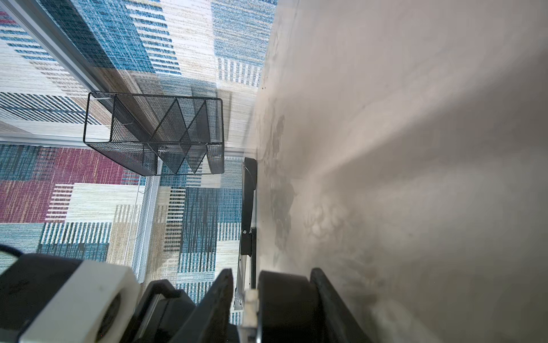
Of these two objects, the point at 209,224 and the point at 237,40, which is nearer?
the point at 237,40

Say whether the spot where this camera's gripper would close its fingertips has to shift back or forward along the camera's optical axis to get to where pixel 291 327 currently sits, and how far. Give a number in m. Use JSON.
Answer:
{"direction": "back", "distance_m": 0.024}

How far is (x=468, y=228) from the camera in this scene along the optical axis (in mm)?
49

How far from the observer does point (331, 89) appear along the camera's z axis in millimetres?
119

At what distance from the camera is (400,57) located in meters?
0.071

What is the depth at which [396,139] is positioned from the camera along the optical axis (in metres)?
0.071

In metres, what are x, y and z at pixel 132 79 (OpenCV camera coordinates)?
(-0.353, -0.215, 0.491)

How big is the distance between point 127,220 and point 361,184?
0.930 m

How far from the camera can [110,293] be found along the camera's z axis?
82 millimetres

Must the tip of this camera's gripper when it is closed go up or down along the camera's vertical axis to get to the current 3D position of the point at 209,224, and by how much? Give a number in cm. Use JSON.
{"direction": "down", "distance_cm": 17.3}

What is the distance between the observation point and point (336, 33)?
11.5 cm

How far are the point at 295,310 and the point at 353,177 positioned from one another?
0.197ft

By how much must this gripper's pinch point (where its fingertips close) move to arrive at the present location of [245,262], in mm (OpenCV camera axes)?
(-49, 124, 290)

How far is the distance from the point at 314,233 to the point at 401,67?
0.101m

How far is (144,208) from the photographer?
0.758 meters

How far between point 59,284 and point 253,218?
368 millimetres

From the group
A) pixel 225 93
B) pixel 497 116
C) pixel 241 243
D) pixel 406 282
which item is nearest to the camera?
pixel 497 116

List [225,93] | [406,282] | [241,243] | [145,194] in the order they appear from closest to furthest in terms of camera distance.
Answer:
[406,282] < [241,243] < [225,93] < [145,194]

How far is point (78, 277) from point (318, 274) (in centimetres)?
10.3

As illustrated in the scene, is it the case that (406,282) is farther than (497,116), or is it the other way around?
(406,282)

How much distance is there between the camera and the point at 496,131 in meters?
0.044

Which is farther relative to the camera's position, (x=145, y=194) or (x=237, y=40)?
(x=145, y=194)

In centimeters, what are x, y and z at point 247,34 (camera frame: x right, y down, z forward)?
(-4.5, -24.5, 37.5)

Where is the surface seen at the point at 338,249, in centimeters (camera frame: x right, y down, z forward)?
(3.7, 4.1, 10.4)

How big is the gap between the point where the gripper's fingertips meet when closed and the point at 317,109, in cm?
10.4

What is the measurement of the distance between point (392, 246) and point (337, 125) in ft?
0.212

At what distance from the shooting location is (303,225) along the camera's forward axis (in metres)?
0.153
